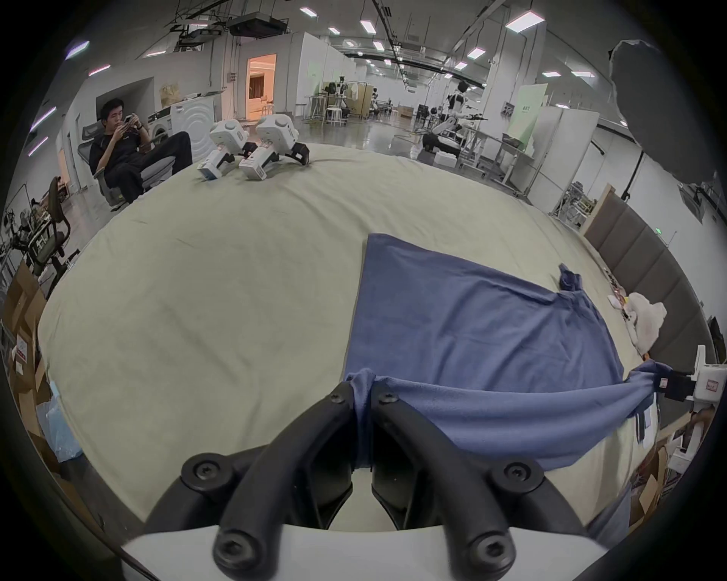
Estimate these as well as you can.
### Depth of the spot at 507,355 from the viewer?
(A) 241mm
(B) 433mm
(A) 241mm

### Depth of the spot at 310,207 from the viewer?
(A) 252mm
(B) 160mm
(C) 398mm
(C) 398mm

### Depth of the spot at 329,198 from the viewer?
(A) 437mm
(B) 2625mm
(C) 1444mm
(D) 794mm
(A) 437mm

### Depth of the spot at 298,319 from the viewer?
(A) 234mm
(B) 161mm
(A) 234mm

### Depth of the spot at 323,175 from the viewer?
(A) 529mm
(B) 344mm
(A) 529mm

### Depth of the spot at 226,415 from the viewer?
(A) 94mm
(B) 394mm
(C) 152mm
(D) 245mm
(C) 152mm

